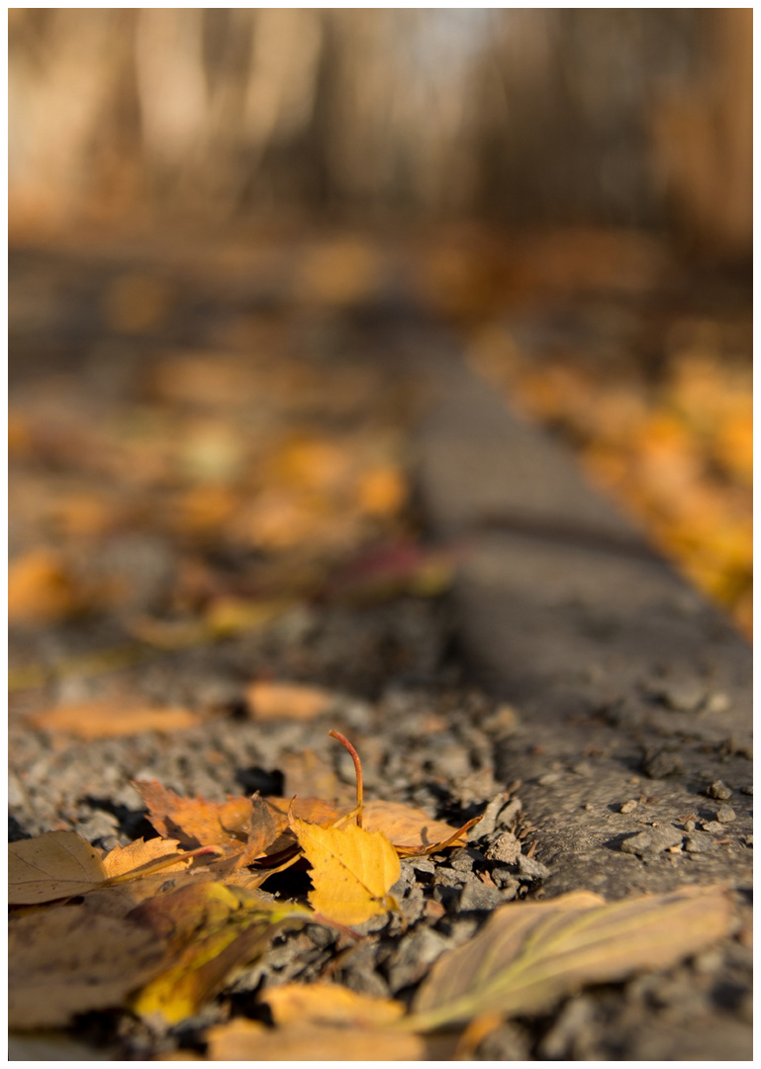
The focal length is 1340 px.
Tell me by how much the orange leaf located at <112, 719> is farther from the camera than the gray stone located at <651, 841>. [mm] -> 80 millimeters
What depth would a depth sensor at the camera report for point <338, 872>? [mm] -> 255 millimeters
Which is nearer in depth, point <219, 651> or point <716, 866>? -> Point <716, 866>
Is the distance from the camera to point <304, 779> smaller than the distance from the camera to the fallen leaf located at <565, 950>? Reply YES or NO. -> NO
